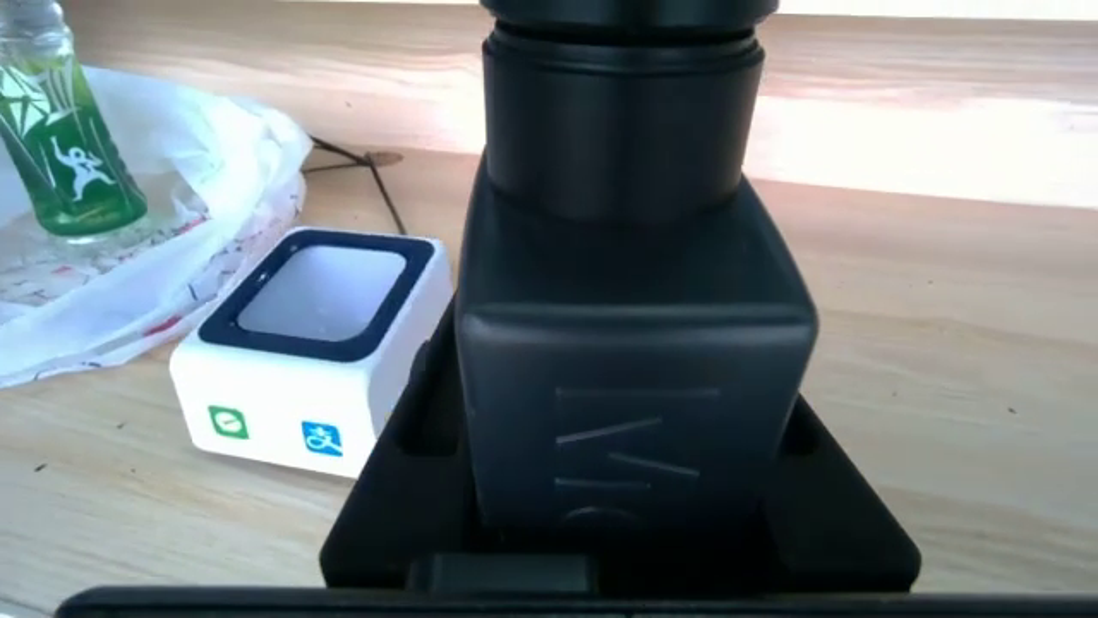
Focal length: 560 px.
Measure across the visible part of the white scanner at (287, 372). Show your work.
Physical size ≈ 12.6 cm
Edges: (243, 458), (360, 234)
Apparent size = √((360 - 243)² + (458 - 234)²) = 253 px
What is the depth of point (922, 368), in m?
0.317
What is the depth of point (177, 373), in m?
0.242
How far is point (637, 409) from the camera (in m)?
0.061
